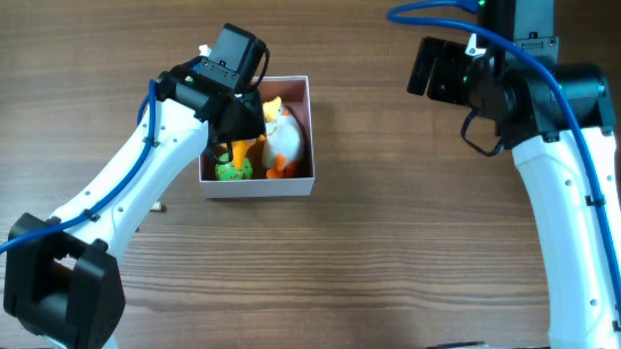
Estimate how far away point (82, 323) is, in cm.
44.6
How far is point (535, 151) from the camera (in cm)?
42.6
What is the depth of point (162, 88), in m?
0.542
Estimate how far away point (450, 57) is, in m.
0.593
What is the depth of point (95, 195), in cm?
46.4
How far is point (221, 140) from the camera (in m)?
0.732
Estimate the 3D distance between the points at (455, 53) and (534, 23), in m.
0.131
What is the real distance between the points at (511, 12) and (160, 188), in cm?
36.0
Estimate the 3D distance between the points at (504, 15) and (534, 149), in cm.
13.5
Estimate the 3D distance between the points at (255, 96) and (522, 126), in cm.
37.0
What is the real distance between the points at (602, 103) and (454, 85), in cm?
19.4
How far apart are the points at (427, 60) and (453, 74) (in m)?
0.037
